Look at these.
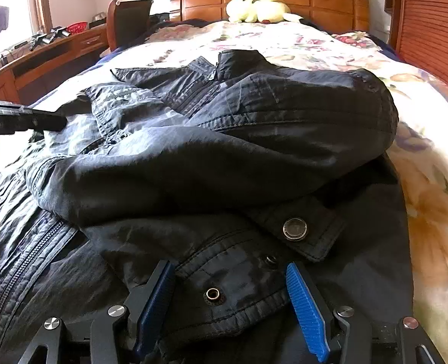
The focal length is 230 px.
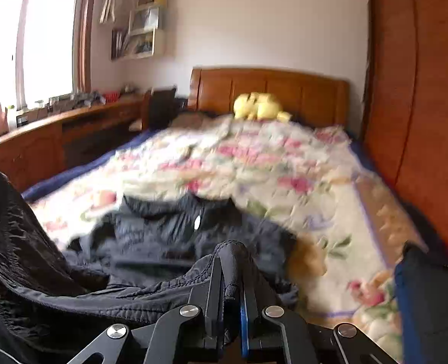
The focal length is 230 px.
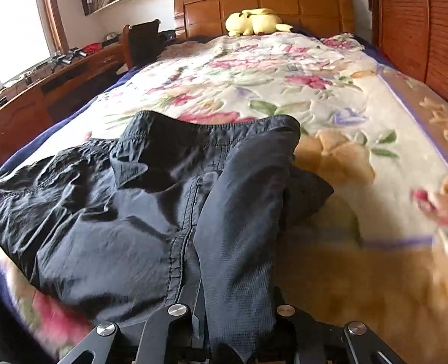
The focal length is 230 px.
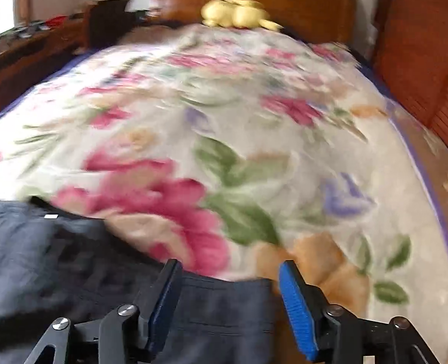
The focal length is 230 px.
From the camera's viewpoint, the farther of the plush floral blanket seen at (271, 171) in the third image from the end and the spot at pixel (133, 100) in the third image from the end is the spot at pixel (133, 100) in the third image from the end.
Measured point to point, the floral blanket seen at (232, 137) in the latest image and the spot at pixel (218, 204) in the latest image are 15 cm apart.
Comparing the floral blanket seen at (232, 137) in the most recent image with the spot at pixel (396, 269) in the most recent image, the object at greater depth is the floral blanket seen at (232, 137) in the most recent image.
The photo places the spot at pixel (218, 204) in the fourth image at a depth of 29 cm.
